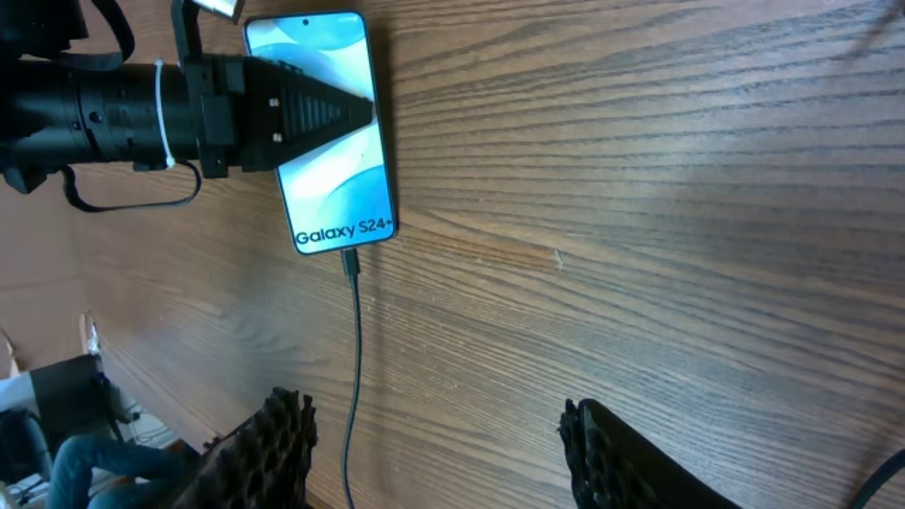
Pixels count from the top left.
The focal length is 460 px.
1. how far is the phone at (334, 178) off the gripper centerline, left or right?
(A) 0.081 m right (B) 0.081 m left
B
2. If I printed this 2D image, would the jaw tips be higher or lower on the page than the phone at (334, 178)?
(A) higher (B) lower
B
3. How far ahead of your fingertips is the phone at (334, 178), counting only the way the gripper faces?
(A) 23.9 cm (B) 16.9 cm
A
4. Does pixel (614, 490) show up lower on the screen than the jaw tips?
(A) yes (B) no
A
